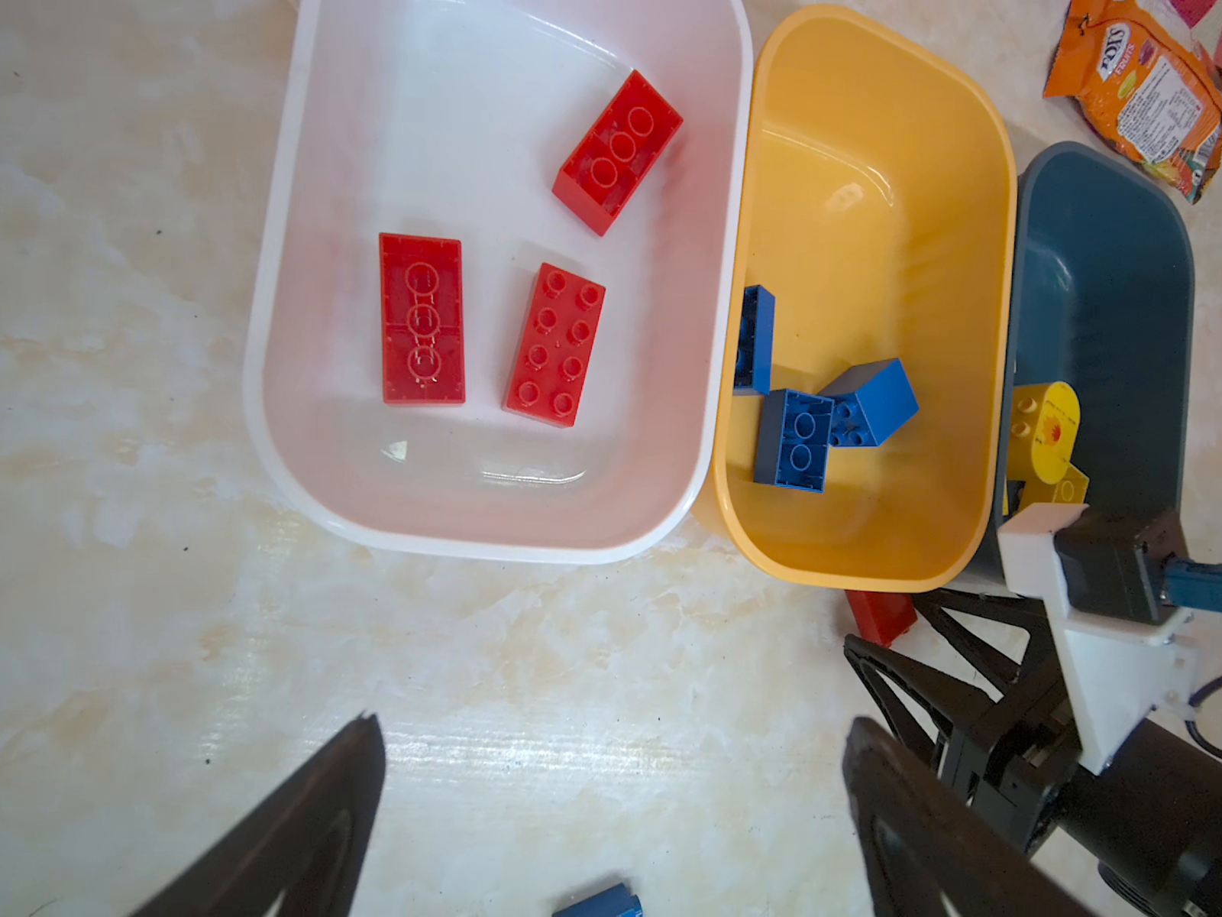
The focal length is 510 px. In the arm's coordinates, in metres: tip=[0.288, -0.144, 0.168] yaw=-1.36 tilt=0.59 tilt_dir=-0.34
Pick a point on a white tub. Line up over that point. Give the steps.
White tub: pixel (494, 552)
Where the gripper would land: (497, 575)
Gap right in the picture ≈ -0.009 m
Gap up in the picture ≈ 0.019 m
Picture right, in the arm's axes = (cos(yaw), sin(yaw)) = (cos(-1.36), sin(-1.36)) = (0.209, -0.978)
Picture up, in the arm's axes = (-sin(yaw), cos(yaw)) = (0.978, 0.209)
Move = gap right × picture right + gap up × picture up = -0.009 × (0.209, -0.978) + 0.019 × (0.978, 0.209) = (0.017, 0.013) m
New position = tip + move = (0.288, -0.144) + (0.017, 0.013) = (0.305, -0.131) m
Length of the move = √(0.017² + 0.013²) = 0.021 m
Already lined up (within 0.02 m)? 0.021 ≥ 0.02, so no
